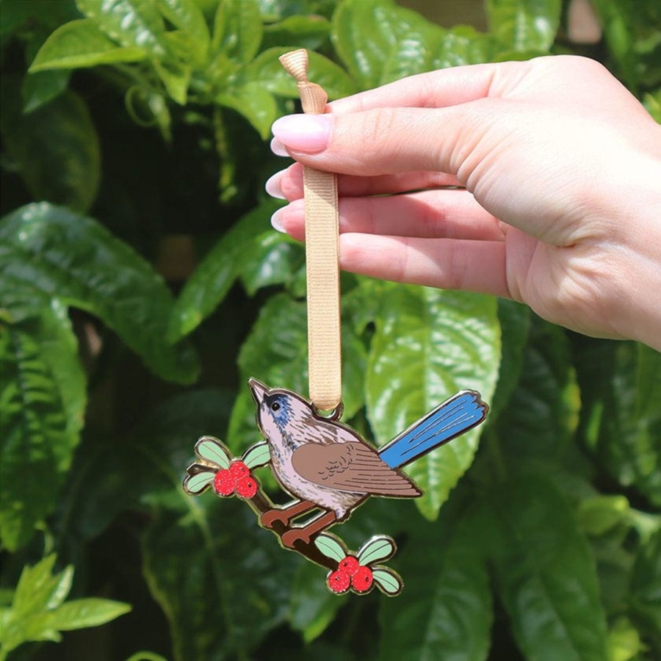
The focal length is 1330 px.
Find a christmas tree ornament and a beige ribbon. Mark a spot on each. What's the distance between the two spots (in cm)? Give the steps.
Christmas tree ornament: at (319, 428), depth: about 38.5 cm
Beige ribbon: at (321, 258), depth: about 39.4 cm
Offset across the image: about 5.0 cm
Depth offset = 39.4 - 38.5 = 0.9 cm
Straight-line distance = sqrt(offset across the image^2 + depth offset^2) = sqrt(5.0^2 + 0.9^2) = 5.1 cm
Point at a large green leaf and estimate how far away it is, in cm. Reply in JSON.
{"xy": [430, 373], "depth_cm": 45.9}
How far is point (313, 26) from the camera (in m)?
0.509
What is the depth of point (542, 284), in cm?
41.3
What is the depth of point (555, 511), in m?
0.549
